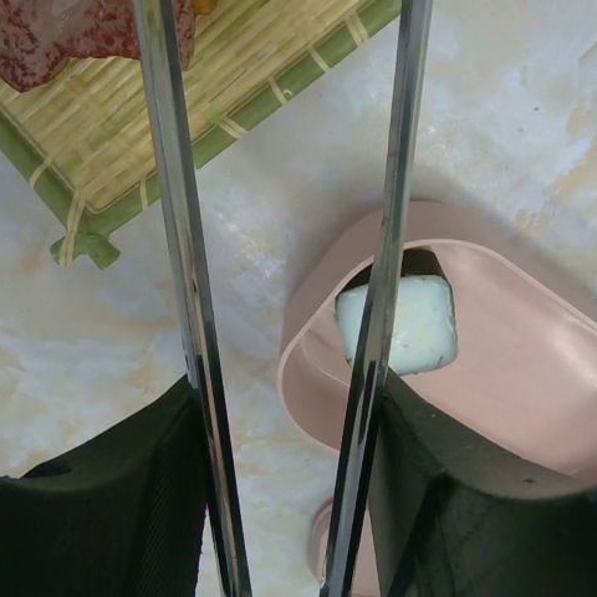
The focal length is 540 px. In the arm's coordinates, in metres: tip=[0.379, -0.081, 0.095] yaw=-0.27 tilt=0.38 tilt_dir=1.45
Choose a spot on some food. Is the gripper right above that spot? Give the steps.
Food: at (39, 31)
Where the gripper would land: (302, 255)
Offset right in the image ~ -0.078 m
Offset up in the image ~ 0.082 m
Image right, in the arm's axes = (cos(yaw), sin(yaw)) = (cos(-0.27), sin(-0.27)) = (0.964, -0.267)
Image up, in the arm's axes = (-sin(yaw), cos(yaw)) = (0.267, 0.964)
Move = offset right * image right + offset up * image up = -0.078 * (0.964, -0.267) + 0.082 * (0.267, 0.964) = (-0.053, 0.100) m
Goal = tip + move = (0.379, -0.081) + (-0.053, 0.100) = (0.326, 0.019) m
Length of the move = sqrt((-0.053)**2 + 0.100**2) = 0.113 m
Lined up (within 0.02 m)? 0.113 >= 0.02, so no
